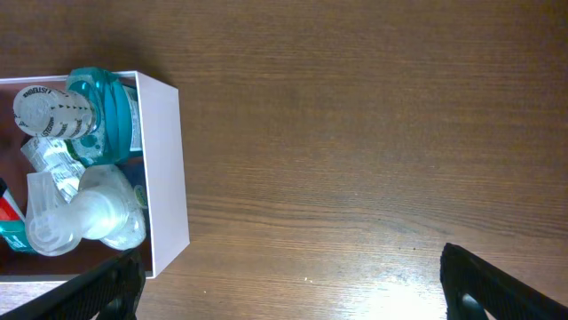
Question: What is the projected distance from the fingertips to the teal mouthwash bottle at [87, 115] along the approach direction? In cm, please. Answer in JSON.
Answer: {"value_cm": 12.2}

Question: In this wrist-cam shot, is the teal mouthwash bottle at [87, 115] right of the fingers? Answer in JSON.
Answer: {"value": false}

